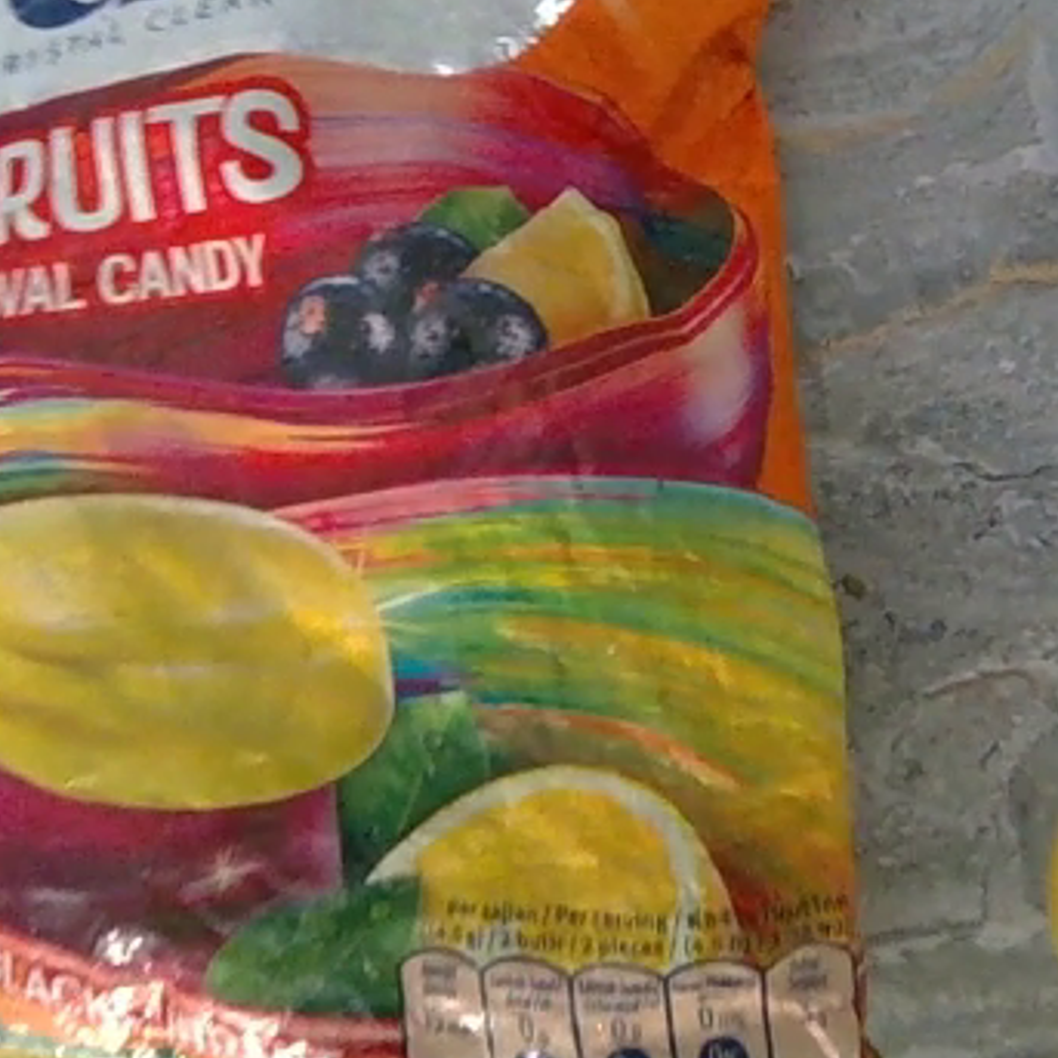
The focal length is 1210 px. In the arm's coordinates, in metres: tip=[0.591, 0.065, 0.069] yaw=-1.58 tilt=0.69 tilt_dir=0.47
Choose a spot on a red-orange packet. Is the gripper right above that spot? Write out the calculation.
Red-orange packet: at (331, 643)
Where the gripper would land: (548, 818)
Offset right in the picture ≈ -0.019 m
Offset up in the picture ≈ 0.016 m
Picture right, in the arm's axes = (cos(yaw), sin(yaw)) = (cos(-1.58), sin(-1.58)) = (-0.009, -1.000)
Picture up, in the arm's axes = (-sin(yaw), cos(yaw)) = (1.000, -0.009)
Move = offset right · picture right + offset up · picture up = -0.019 · (-0.009, -1.000) + 0.016 · (1.000, -0.009) = (0.016, 0.019) m
Target = tip + move = (0.591, 0.065) + (0.016, 0.019) = (0.607, 0.084) m
Distance to move = √(0.016² + 0.019²) = 0.025 m
Lined up (within 0.02 m)? 0.025 ≥ 0.02, so no
